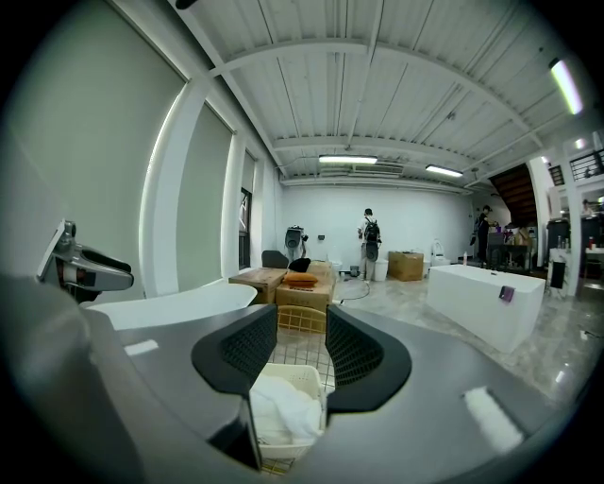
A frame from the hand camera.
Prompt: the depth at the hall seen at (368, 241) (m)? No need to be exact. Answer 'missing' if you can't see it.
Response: Around 3.0 m

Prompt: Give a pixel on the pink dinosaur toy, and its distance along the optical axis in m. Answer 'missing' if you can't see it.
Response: missing

